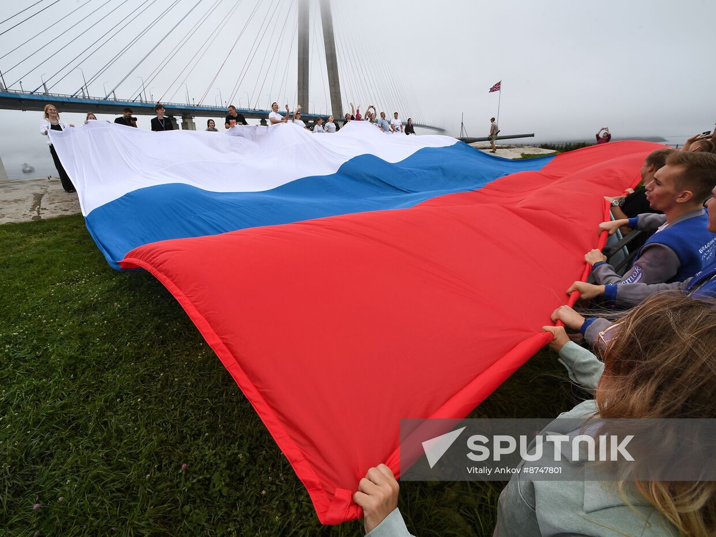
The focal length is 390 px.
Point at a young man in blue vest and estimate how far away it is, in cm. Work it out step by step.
Pixel: (671, 227)
Opposite edges: (613, 299), (715, 156)
Span in pixels = √((715 − 613)² + (299 − 156)²) = 176 px
Actual span ≈ 77.1 cm
Distance = focal length × actual span ÷ span in pixels = 390 × 77.1 ÷ 176 = 170.8 cm
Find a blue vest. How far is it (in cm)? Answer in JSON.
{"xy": [687, 245], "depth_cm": 164.0}
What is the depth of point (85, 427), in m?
1.673
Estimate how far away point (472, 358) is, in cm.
142.7
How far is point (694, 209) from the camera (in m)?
1.733
